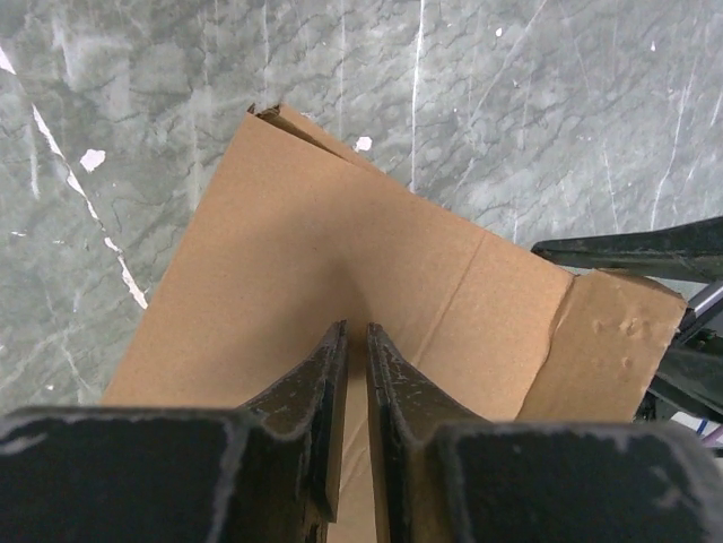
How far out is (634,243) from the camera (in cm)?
13.9

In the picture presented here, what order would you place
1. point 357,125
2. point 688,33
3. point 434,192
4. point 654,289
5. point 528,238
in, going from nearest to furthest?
point 654,289 → point 357,125 → point 434,192 → point 528,238 → point 688,33

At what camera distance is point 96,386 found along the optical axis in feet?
0.58

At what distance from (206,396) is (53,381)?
0.07 m

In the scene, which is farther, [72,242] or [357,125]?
[357,125]

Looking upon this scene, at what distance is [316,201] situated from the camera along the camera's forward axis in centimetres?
15.2

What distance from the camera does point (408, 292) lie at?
0.498ft

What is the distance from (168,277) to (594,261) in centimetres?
14.7

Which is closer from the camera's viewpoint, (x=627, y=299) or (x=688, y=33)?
(x=627, y=299)

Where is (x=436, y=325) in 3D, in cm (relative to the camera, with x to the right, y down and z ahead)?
(2.6, 1.7, 15.1)

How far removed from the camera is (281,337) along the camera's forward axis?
14.9 centimetres

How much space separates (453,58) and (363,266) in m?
0.13

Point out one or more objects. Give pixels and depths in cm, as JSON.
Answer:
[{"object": "table", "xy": [565, 113], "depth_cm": 26.3}, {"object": "box", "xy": [316, 238], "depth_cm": 15.1}]

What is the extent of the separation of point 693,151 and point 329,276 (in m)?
0.33

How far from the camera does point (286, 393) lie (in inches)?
3.45

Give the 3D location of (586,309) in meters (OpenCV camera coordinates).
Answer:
(0.075, 0.012, 0.146)

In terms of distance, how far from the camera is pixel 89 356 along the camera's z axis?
17.4 centimetres

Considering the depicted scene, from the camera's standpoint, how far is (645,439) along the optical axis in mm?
33
